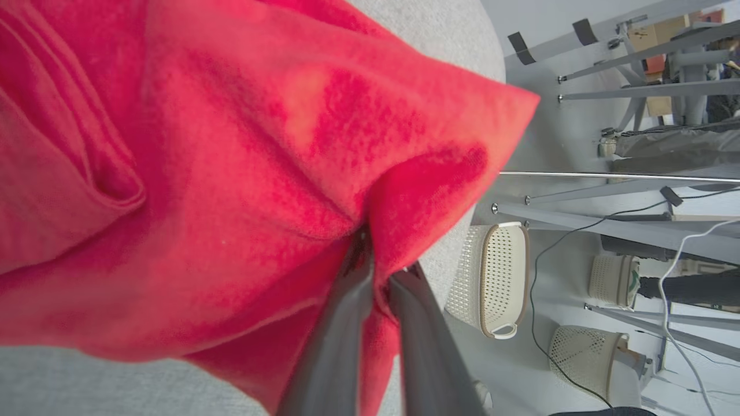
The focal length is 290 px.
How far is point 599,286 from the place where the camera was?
1.712 metres

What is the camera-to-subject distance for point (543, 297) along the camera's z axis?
55.65 inches

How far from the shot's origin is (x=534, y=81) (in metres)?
1.435

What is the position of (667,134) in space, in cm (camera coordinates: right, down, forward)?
(189.3, -45.7, 170.5)

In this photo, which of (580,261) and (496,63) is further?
(580,261)

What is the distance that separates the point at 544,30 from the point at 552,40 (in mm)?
23

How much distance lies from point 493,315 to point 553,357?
0.922m

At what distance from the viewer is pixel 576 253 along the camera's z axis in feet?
5.431

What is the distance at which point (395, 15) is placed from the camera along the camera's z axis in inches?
7.50

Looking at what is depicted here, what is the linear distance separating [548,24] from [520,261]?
0.675 m

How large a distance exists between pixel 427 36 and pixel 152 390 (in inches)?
10.74

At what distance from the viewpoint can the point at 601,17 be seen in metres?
0.393

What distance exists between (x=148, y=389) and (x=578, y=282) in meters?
2.101

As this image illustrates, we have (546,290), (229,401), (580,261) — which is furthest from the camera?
(580,261)

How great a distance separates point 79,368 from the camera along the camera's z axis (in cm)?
11.1

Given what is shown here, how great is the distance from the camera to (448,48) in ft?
0.753

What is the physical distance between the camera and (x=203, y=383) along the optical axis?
13.9cm

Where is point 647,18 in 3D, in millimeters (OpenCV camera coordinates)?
(386, -260, 367)

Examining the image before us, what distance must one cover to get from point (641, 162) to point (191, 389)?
2650 millimetres

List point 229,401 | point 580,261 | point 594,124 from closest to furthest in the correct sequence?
1. point 229,401
2. point 580,261
3. point 594,124

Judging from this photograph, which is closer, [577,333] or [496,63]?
[496,63]

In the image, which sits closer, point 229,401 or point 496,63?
point 229,401

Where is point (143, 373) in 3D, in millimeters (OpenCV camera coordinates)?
(-102, 76, 124)
